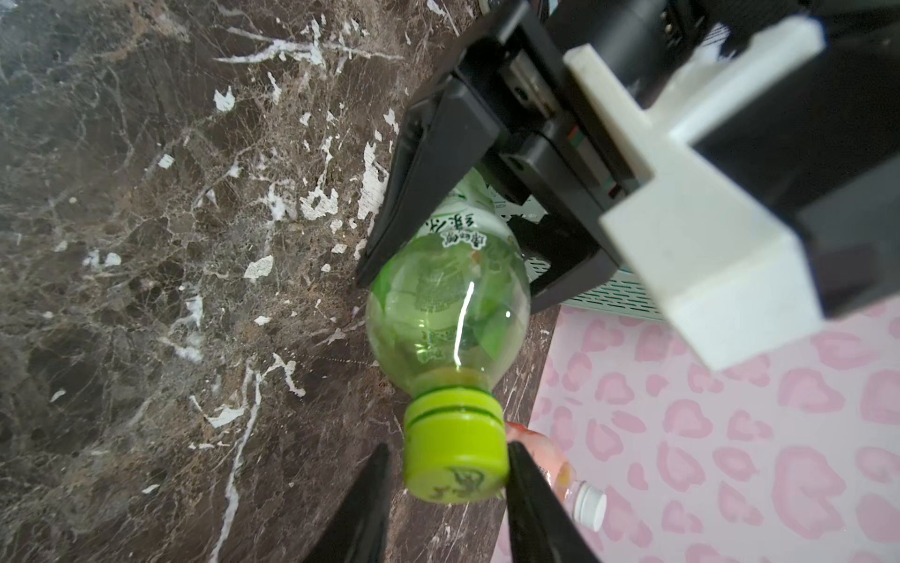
Query: Suppose a caption reads 'the bottle at (x=448, y=308) appears on the right side of the white cap at (x=588, y=513)'. Is the caption in error?
Result: yes
Query: Which one, the bottle at (x=448, y=308) or the white cap at (x=588, y=513), is not the rightmost of the two?
Result: the bottle
Query: If a ripple spread out evenly in all directions from the camera, which object would it pass second, the white cap at (x=588, y=513) or the bottle at (x=448, y=308)?
Result: the white cap
Query: Relative to the white cap at (x=588, y=513), does the yellow-green cap at (x=454, y=448) belong to the foreground or the background of the shot?
Result: the foreground
